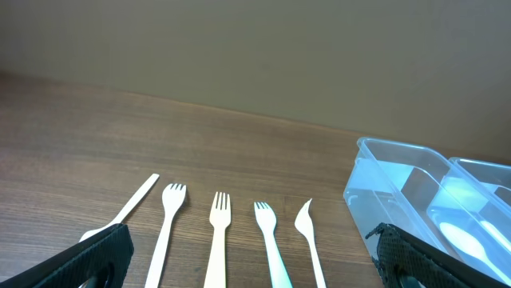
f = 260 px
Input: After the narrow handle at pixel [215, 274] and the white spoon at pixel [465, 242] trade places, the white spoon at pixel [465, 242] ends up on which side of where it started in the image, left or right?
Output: left
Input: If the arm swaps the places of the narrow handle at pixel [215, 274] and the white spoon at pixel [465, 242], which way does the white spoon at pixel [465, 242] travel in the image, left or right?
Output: left
